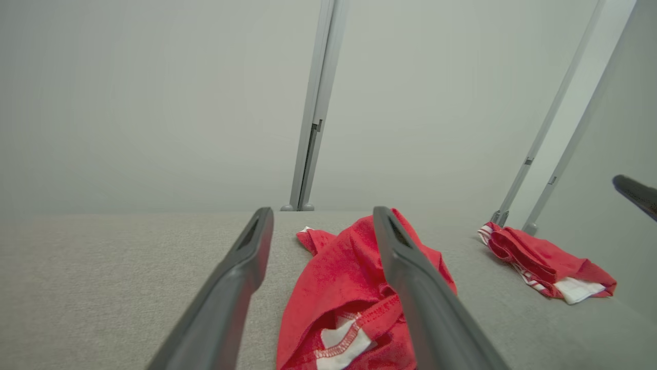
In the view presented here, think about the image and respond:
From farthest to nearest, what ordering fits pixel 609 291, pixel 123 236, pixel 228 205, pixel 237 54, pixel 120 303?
pixel 228 205 → pixel 237 54 → pixel 609 291 → pixel 123 236 → pixel 120 303

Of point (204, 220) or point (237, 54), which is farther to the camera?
point (237, 54)

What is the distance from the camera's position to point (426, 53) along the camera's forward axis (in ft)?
2.350

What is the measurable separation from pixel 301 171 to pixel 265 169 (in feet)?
0.344

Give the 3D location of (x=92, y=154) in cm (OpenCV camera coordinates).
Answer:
(-49.3, -8.9, 51.0)

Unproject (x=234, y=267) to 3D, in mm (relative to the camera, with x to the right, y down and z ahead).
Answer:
(-28, 21, 74)

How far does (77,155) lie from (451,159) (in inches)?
42.11

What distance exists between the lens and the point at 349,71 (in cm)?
66.1

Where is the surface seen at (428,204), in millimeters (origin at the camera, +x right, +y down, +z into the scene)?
(394, 31, 994)

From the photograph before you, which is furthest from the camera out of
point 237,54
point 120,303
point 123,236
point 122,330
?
point 237,54

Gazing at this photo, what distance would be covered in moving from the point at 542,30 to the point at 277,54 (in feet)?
3.050

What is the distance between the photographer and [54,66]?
42.9cm

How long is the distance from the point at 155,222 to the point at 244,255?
34.8 centimetres

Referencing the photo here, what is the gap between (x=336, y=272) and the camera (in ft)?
0.700

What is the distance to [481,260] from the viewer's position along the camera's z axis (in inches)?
15.99

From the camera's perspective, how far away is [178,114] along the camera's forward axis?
546 millimetres

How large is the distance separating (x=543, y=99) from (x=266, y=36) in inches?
42.60

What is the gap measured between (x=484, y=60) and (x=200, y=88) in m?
0.849

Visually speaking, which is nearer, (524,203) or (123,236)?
(123,236)

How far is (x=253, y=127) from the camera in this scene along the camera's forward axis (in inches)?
24.42

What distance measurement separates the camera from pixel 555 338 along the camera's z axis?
28.0cm

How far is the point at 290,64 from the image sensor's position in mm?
593

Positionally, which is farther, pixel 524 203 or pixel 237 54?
pixel 524 203
